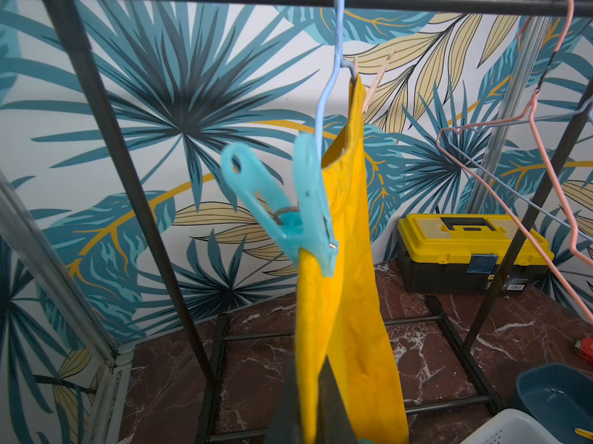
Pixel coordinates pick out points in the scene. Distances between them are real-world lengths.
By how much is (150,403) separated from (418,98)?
914mm

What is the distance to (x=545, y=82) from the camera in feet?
2.102

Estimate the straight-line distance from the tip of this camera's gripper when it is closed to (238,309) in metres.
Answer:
0.692

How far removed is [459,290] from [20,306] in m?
0.981

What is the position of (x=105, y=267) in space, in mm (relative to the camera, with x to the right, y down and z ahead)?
(-415, 93, 565)

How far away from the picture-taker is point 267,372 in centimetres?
56.8

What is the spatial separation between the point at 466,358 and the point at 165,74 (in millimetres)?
818

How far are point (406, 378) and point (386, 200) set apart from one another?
44.6cm

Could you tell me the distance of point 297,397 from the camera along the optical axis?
70 mm

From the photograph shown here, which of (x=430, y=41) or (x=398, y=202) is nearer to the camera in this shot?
(x=430, y=41)

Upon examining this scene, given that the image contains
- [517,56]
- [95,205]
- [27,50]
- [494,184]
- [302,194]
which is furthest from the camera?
[494,184]

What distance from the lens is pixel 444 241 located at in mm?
632

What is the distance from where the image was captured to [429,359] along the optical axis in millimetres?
569

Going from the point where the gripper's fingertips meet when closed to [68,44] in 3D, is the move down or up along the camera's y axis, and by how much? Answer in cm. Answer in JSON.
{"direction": "up", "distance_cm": 18.2}

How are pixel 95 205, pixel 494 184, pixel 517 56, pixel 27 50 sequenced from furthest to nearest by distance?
pixel 494 184
pixel 517 56
pixel 95 205
pixel 27 50

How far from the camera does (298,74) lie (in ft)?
1.705

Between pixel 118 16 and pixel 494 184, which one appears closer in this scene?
pixel 118 16

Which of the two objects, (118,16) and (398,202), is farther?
(398,202)

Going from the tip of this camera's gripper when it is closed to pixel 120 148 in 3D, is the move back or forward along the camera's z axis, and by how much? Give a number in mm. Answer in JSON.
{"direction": "forward", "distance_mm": 160}

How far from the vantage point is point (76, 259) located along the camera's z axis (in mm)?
537

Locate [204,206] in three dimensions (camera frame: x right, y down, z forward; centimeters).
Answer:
(-20.7, -3.4, 57.6)

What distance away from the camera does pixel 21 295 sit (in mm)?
460

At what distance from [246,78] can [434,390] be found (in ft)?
2.348

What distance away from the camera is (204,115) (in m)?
0.496

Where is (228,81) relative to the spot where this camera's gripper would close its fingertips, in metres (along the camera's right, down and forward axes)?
(-0.134, -0.302, 0.388)

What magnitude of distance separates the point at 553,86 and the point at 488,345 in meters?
0.660

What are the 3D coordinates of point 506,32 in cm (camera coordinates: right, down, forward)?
(55.4, -47.0, 62.6)
